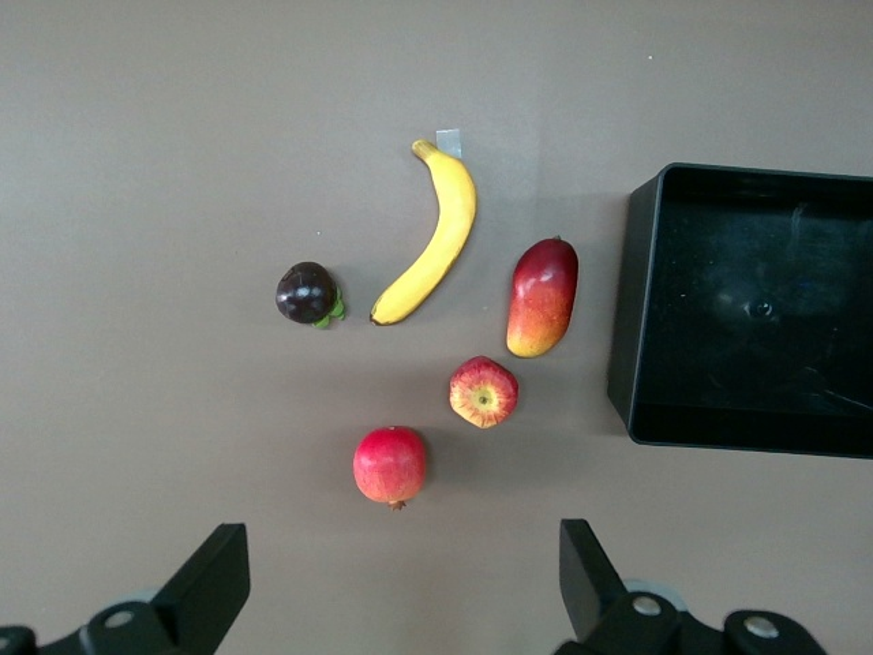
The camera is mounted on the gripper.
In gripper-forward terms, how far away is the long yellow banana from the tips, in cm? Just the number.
37.3

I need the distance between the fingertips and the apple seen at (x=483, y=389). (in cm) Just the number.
35.9

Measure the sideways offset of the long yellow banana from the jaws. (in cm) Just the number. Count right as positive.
-2.4

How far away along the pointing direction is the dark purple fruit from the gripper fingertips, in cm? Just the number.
36.2

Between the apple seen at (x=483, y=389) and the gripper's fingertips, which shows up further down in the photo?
the gripper's fingertips

